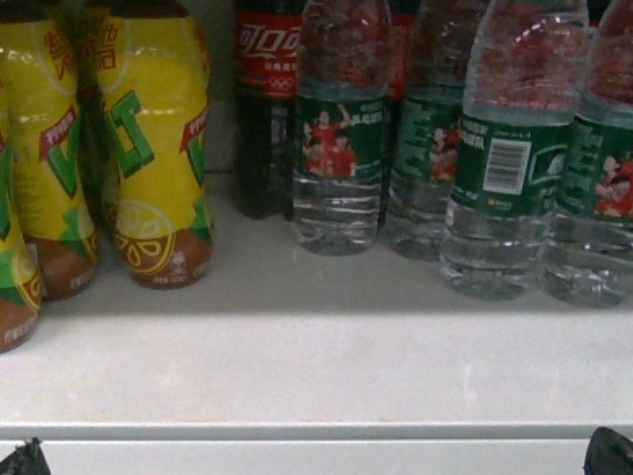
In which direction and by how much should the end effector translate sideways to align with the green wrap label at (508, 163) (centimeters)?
Around 14.1 centimeters to the right.

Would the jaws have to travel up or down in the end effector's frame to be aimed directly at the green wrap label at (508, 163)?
Go down.

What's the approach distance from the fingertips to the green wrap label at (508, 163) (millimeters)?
Approximately 303 millimeters.

